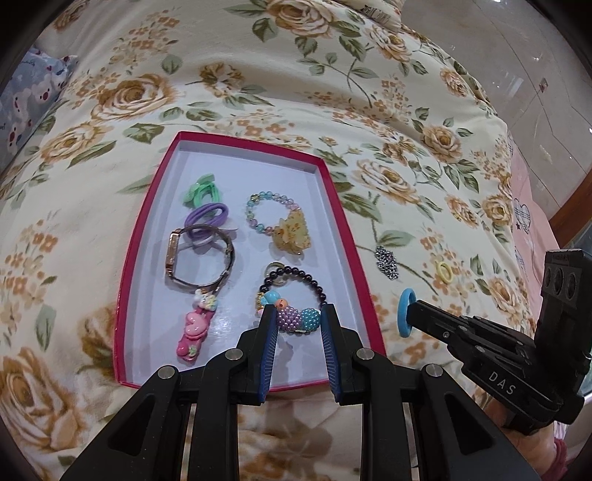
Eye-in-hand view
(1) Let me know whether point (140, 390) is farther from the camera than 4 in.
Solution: No.
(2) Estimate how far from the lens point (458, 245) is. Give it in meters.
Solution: Approx. 0.383 m.
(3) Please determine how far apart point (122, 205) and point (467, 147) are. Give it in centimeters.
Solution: Approx. 93.5 cm.
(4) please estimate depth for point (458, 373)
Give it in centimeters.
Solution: Approx. 19.8 cm.
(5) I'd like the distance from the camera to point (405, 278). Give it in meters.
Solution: Approx. 0.281 m.
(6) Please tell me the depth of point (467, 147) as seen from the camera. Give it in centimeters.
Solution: Approx. 57.9 cm.
